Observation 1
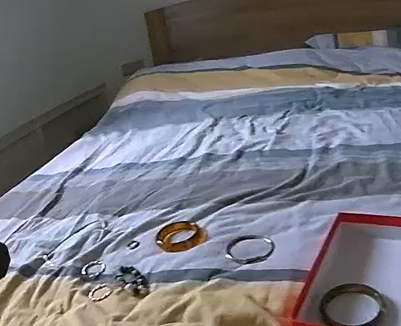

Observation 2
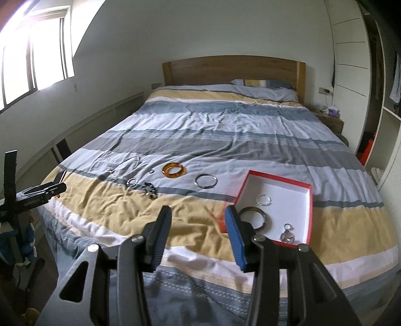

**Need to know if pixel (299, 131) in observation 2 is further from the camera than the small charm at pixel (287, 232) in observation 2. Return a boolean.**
True

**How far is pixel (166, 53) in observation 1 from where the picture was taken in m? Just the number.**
2.22

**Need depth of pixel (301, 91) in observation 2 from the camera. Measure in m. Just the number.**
1.40

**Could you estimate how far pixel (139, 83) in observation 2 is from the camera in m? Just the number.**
1.99

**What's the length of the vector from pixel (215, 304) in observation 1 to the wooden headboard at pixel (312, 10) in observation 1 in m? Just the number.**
1.80

